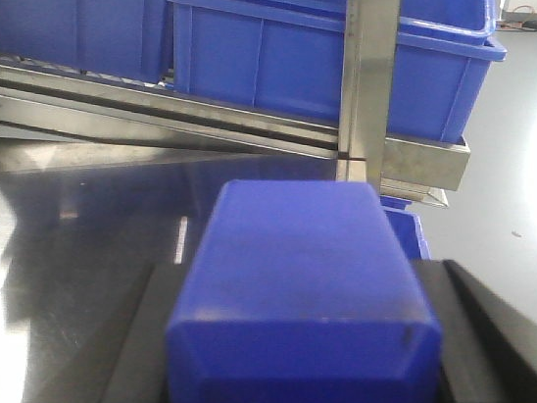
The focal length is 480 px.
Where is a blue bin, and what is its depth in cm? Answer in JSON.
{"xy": [302, 315], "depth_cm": 7.2}
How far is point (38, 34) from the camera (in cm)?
75.6
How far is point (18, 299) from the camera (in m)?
0.42
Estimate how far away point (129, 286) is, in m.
0.44
